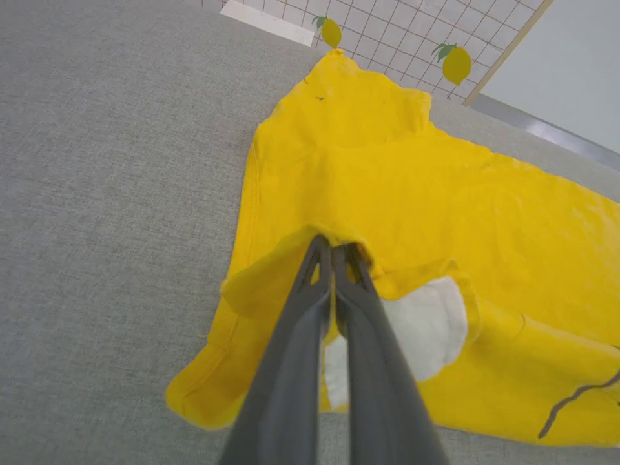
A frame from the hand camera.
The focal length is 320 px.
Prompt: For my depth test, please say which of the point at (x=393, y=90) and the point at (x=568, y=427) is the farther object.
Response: the point at (x=393, y=90)

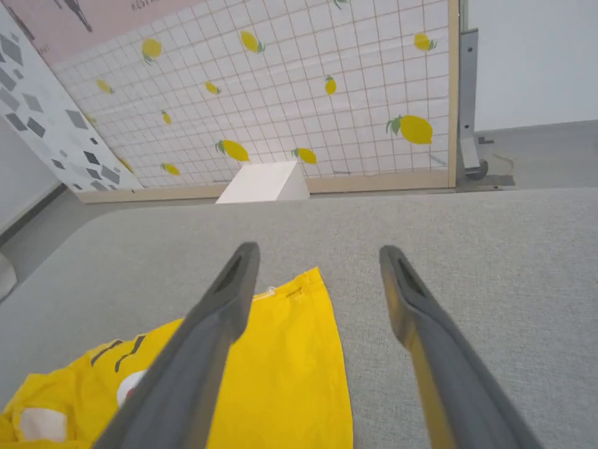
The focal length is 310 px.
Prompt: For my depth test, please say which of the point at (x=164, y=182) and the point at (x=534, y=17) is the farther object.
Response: the point at (x=164, y=182)

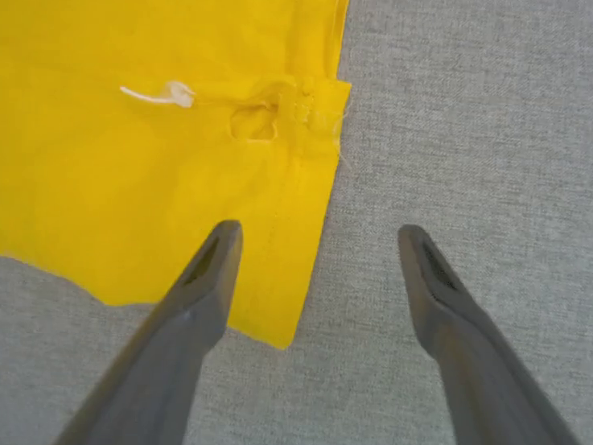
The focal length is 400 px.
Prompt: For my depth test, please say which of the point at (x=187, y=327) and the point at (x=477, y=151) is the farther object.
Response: the point at (x=477, y=151)

